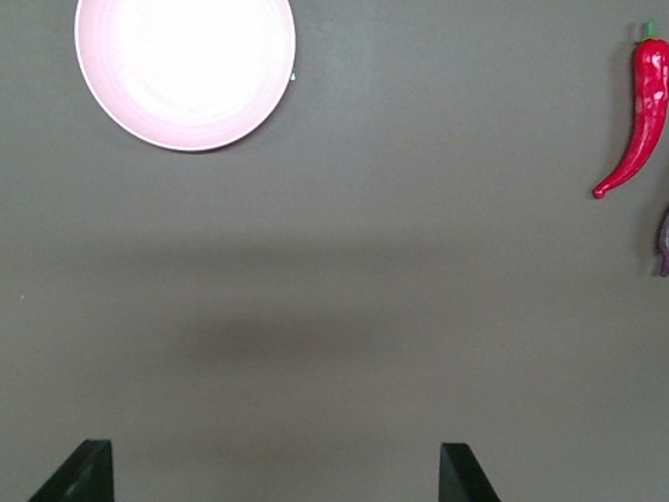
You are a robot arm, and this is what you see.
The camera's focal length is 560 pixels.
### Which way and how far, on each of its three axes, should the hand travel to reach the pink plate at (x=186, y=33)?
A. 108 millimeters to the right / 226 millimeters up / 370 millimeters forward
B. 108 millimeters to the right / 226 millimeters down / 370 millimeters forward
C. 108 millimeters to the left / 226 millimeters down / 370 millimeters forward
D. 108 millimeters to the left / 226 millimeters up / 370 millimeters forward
D

